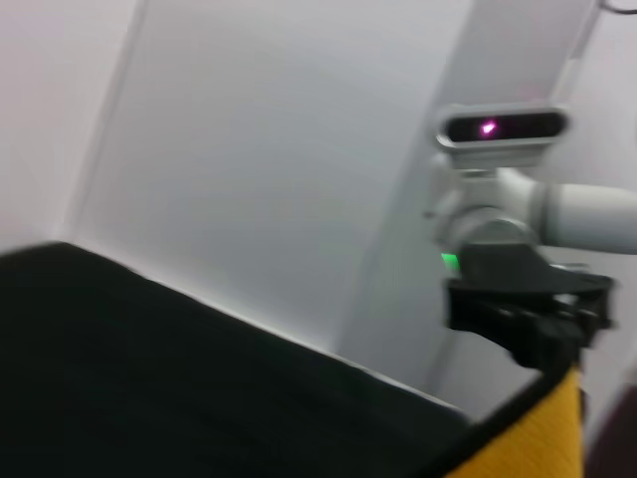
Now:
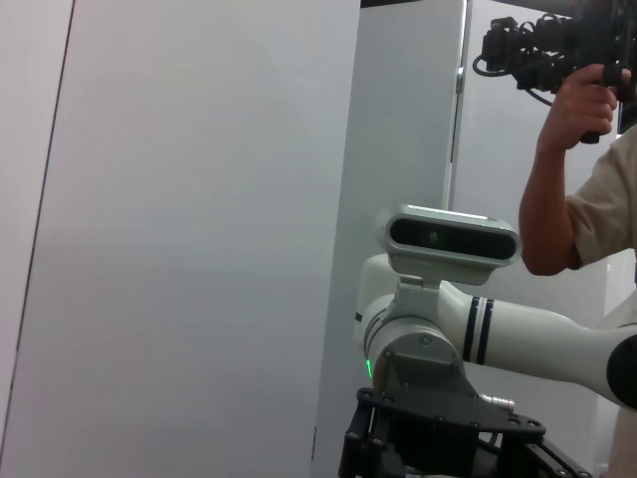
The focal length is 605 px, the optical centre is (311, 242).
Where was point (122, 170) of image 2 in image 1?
out of view
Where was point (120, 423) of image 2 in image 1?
[221, 196]
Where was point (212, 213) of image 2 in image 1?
[356, 14]
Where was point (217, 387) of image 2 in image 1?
[315, 190]
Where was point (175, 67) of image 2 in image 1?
out of view
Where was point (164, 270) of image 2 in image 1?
[294, 61]
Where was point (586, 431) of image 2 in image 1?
out of view
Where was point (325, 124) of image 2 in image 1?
out of view
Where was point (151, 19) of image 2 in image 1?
out of view
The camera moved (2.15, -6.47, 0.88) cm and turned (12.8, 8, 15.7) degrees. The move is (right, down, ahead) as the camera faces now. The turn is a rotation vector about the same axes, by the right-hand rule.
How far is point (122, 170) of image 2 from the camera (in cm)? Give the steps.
Same point in image 1: out of view, so can't triangulate
Estimated depth ≈ 80.7 cm
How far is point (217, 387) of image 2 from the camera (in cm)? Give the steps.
Same point in image 1: (315, 190)
Lens distortion: small
With the camera's turn undone = (315, 190) rotated by (-12.8, -8, -15.7) degrees = (235, 337)
Shift in y = 337 − 387 = -50 px
Pixels from centre = 337 − 242 = 95 px
Depth = (focal length × move down − pixels from centre × move ahead) ÷ shift = (605 × (-6.47) − 95 × 0.88) ÷ (-50) = (-3914.35 − 83.6) ÷ (-50) = -3997.95 ÷ (-50) = 80.0 cm
